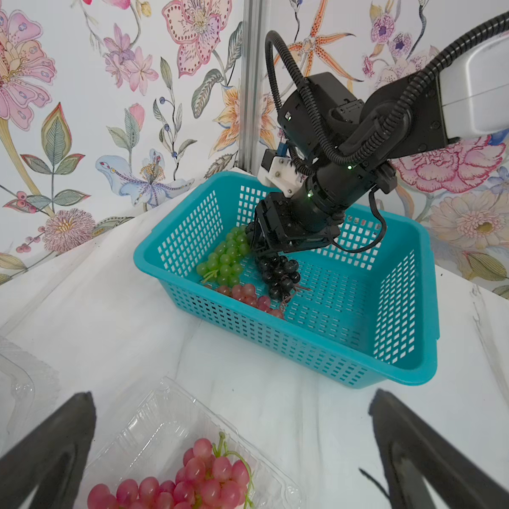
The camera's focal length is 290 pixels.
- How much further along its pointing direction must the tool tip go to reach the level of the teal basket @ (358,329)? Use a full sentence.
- The teal basket @ (358,329) lies ahead of the gripper tips, along the gripper axis, by 25.4 cm.
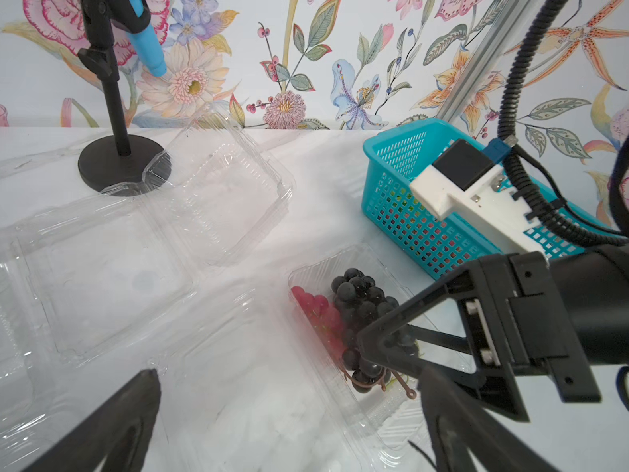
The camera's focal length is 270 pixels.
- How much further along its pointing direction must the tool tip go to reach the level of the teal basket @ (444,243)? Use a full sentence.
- The teal basket @ (444,243) lies ahead of the gripper tips, along the gripper axis, by 23.6 cm.
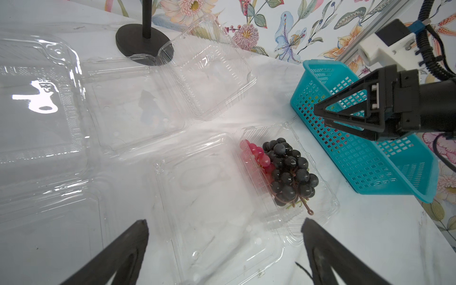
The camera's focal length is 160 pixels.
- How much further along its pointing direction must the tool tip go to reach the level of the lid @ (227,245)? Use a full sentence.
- The lid @ (227,245) lies ahead of the gripper tips, along the gripper axis, by 6.9 cm.
